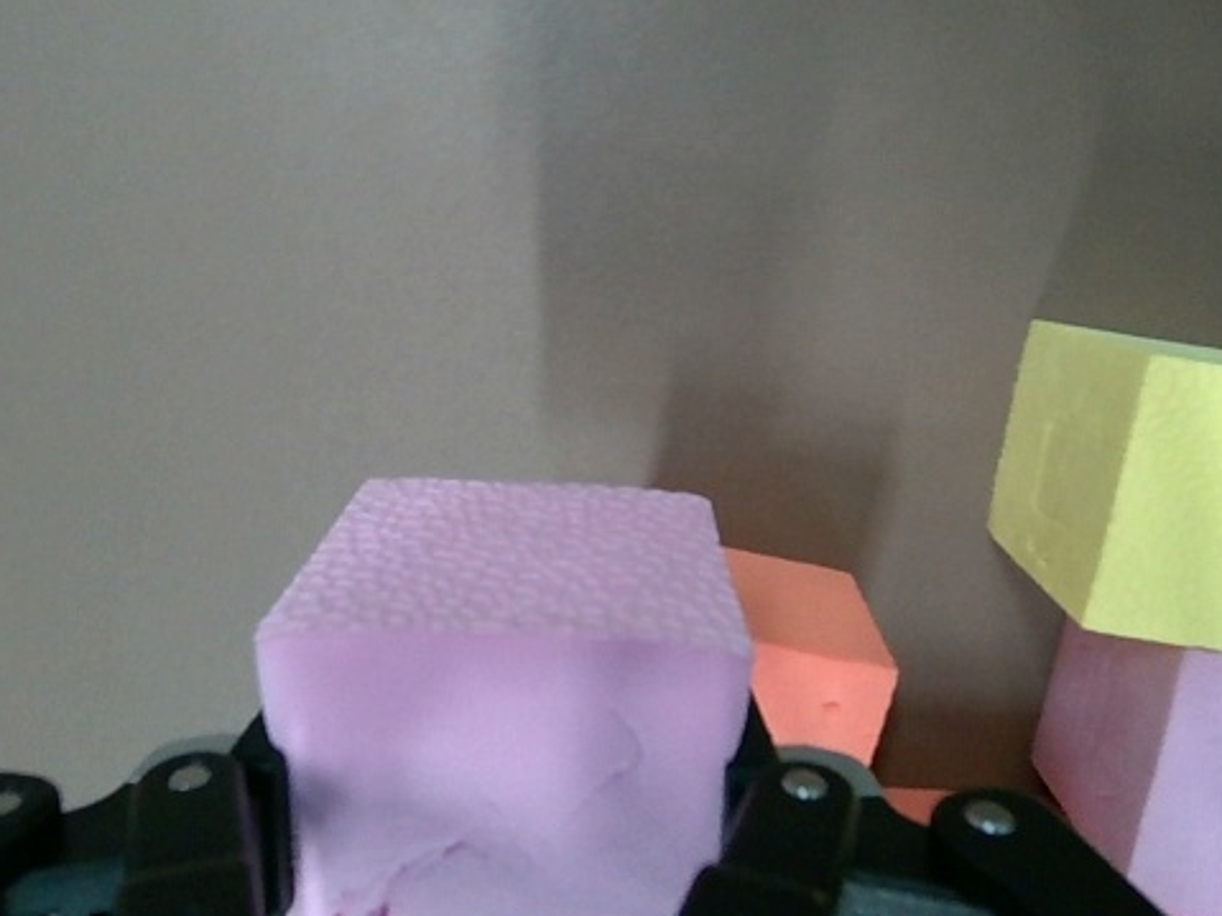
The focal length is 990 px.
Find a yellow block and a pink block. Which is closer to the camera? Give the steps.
Yellow block: pixel (1197, 496), depth: about 20.0 cm
Pink block: pixel (506, 669), depth: about 11.4 cm
Comparison: 11.4 < 20.0
Closer: pink block
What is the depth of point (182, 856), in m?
0.096
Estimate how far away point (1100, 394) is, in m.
0.214
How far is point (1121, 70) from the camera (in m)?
0.245
